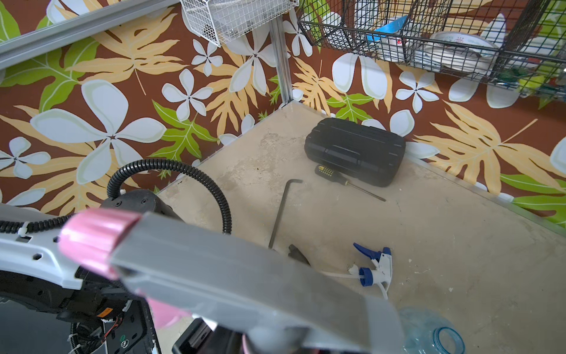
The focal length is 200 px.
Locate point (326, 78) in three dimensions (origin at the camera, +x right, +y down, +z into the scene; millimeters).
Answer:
(150, -308, 671)

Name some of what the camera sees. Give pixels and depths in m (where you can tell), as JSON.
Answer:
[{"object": "clear bluish bottle", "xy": [429, 330]}, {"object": "black hex key", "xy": [280, 211], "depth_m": 0.524}]

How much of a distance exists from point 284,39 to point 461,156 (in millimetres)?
637

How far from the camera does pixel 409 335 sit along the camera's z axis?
0.873ft

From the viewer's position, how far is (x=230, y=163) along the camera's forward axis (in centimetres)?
67.3

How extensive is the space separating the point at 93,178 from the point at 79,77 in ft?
0.831

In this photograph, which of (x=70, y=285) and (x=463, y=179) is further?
(x=463, y=179)

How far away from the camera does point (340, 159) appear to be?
0.516m

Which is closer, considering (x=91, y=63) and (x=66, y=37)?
(x=66, y=37)

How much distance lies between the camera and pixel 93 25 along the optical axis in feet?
1.349

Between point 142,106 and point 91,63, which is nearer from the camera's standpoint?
point 91,63

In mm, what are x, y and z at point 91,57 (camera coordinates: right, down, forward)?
(-429, -249, 446)

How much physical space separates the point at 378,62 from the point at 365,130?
16.0 centimetres

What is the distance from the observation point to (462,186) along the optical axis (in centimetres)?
47.6

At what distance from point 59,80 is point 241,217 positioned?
0.491 m

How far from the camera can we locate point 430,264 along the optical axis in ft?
1.285

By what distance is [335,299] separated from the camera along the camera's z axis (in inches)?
2.56

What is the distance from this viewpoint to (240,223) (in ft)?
1.726
